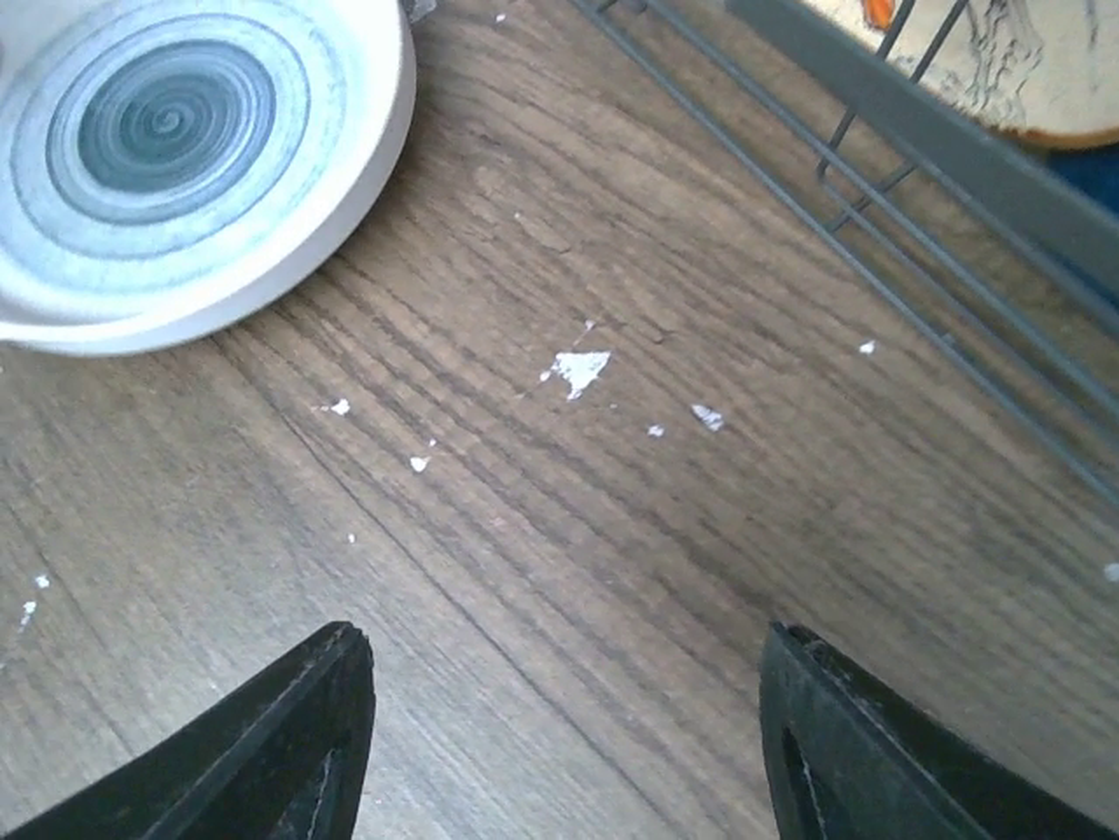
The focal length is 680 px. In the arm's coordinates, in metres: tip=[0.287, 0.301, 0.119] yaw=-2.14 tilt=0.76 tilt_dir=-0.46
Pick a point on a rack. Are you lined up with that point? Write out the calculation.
Rack: pixel (1042, 226)
Spot straight below the gripper: (602, 655)
Error right in the picture ≈ 0.074 m
Error up in the picture ≈ 0.064 m
Picture right, in the arm's axes = (cos(yaw), sin(yaw)) = (cos(-2.14), sin(-2.14)) = (-0.539, -0.842)
Picture up, in the arm's axes = (-sin(yaw), cos(yaw)) = (0.842, -0.539)
Move = error right × picture right + error up × picture up = 0.074 × (-0.539, -0.842) + 0.064 × (0.842, -0.539) = (0.014, -0.097) m
New position = tip + move = (0.287, 0.301) + (0.014, -0.097) = (0.301, 0.204) m
Distance to move = √(0.014² + (-0.097)²) = 0.098 m
Lined up (within 0.02 m)? 0.098 ≥ 0.02, so no
